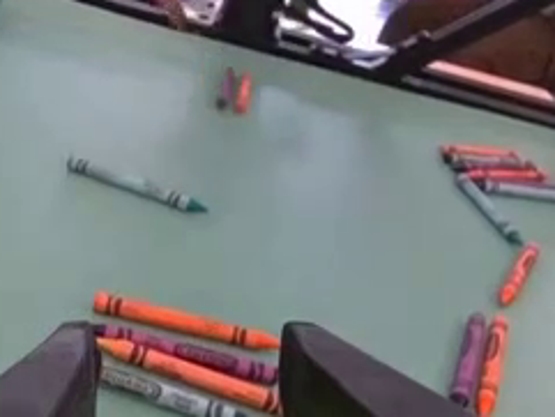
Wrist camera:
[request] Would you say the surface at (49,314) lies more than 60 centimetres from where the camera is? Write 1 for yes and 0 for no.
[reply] 0
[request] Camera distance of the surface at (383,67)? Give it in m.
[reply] 0.775 metres.
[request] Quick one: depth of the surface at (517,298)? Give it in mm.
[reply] 501 millimetres.
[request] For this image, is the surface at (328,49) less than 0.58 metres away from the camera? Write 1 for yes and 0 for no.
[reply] 0
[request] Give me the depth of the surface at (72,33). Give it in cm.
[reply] 67.2 centimetres.
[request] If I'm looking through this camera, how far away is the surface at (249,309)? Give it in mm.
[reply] 406 millimetres.
